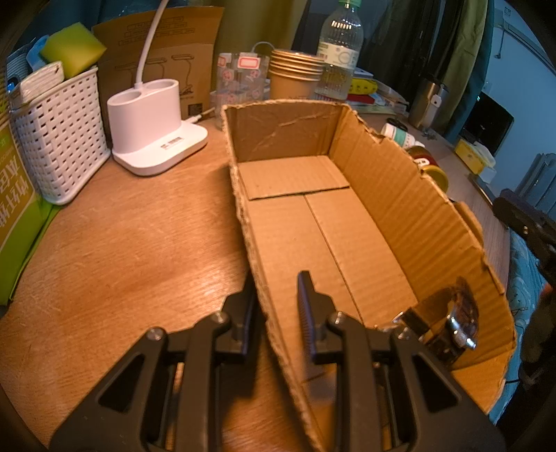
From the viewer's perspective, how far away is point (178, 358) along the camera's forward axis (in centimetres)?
6.3

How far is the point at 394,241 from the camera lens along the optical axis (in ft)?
0.519

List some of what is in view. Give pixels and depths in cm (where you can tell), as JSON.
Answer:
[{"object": "white basket", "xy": [59, 139]}, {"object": "wristwatch", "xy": [452, 320]}, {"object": "open cardboard box", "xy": [410, 195], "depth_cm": 13.7}]

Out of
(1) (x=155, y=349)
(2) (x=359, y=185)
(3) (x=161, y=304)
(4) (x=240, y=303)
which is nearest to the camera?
(1) (x=155, y=349)

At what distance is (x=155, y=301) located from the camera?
112 mm

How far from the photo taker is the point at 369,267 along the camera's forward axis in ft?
0.493

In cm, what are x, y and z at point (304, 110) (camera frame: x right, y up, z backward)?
(2.8, 11.0, -18.3)

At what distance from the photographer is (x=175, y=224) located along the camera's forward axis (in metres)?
0.150

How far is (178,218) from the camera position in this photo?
0.507 feet

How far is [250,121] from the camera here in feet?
0.578

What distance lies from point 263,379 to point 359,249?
0.387 feet

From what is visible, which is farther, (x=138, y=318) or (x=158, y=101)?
(x=158, y=101)

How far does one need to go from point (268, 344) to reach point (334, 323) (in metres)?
0.055

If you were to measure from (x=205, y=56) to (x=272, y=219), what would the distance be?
233mm

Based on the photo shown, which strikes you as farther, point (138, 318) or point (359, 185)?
point (359, 185)

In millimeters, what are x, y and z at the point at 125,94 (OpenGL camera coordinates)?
(-162, 142, -155)

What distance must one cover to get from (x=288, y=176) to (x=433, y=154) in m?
0.389

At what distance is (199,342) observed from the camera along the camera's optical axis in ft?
0.205
